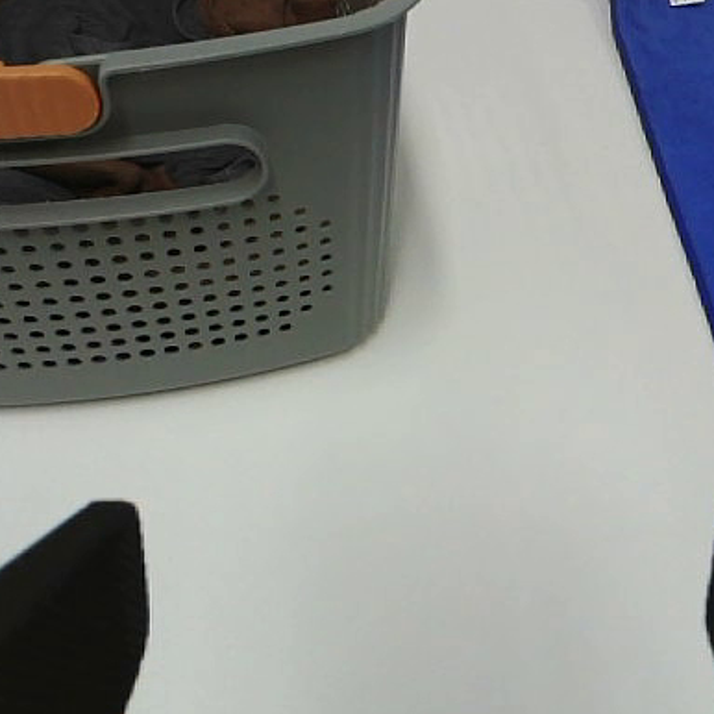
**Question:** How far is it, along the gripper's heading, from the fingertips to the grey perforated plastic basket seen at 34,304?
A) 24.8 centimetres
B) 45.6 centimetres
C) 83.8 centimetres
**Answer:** A)

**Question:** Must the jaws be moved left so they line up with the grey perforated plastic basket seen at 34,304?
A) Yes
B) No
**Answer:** A)

